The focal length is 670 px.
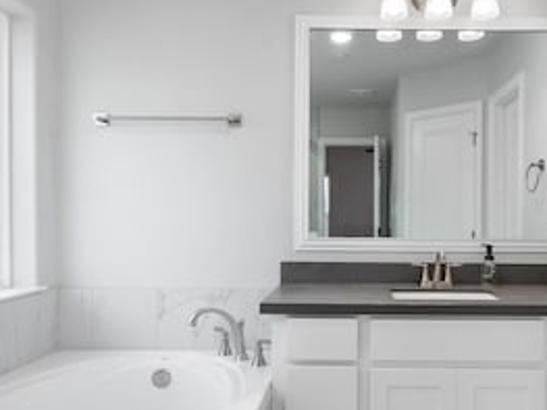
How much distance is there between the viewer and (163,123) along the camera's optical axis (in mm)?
3013

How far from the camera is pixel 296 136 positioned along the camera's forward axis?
2.94 metres

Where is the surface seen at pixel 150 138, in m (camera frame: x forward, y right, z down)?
(3.02, -0.52, -0.28)

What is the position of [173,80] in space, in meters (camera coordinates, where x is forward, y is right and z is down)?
(3.02, -0.42, -0.53)

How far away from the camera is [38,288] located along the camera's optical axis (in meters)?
2.86

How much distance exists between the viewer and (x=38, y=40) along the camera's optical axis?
2.91 metres

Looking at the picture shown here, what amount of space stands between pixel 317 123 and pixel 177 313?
3.36 ft

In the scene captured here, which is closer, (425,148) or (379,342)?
(379,342)

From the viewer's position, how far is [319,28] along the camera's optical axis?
9.69ft

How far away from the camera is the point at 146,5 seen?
3.05 metres

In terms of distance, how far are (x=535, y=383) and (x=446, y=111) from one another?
1249mm

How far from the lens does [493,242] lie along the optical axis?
2866 millimetres

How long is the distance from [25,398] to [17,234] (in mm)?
750

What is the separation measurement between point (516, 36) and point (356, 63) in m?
0.71

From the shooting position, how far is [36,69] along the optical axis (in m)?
2.90

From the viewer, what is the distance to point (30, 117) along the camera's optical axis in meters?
2.88

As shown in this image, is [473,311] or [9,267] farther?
[9,267]

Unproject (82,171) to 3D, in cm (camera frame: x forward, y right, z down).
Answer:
(305, -82, -14)

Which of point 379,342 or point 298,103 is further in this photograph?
point 298,103

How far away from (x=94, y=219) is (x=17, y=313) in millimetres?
537

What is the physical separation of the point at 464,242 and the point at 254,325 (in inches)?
39.1
